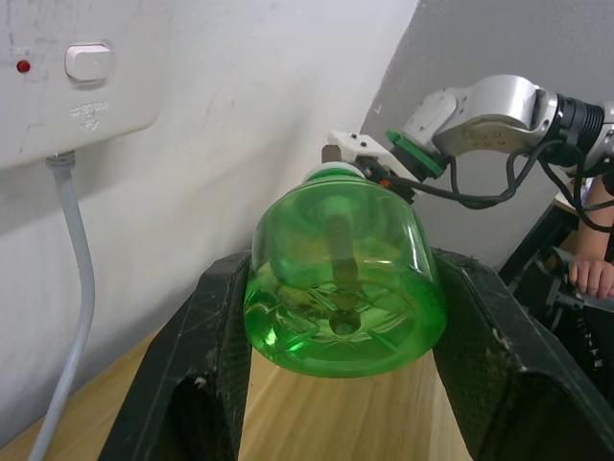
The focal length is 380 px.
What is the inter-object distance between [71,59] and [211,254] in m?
0.279

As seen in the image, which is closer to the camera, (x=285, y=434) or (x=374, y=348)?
(x=374, y=348)

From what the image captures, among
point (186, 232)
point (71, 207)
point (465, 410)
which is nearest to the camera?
point (465, 410)

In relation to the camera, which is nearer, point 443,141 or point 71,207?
point 71,207

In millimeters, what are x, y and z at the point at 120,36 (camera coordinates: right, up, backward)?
(-69, 72, -144)

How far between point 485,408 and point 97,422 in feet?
0.898

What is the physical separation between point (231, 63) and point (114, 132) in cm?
13.0

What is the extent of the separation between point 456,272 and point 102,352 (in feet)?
0.988

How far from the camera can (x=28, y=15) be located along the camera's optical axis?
113 millimetres

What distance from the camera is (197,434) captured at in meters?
0.062

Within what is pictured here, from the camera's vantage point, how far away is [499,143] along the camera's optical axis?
0.333m

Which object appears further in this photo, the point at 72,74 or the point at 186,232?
the point at 186,232

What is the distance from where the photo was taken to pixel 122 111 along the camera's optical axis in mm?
163

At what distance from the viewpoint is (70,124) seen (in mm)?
144

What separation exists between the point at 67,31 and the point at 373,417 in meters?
0.345

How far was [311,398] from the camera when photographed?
333 mm

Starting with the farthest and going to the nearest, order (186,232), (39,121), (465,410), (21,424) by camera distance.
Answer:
(186,232), (21,424), (39,121), (465,410)

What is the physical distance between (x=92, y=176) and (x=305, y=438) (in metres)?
0.247

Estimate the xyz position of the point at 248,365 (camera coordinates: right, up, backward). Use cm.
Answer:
(-1.2, -3.1, -8.3)

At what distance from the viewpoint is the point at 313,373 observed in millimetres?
88

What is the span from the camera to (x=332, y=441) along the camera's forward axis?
30.5cm

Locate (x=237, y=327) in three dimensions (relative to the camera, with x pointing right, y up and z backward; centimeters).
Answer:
(-1.3, -2.0, -7.4)

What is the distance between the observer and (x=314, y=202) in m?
0.089
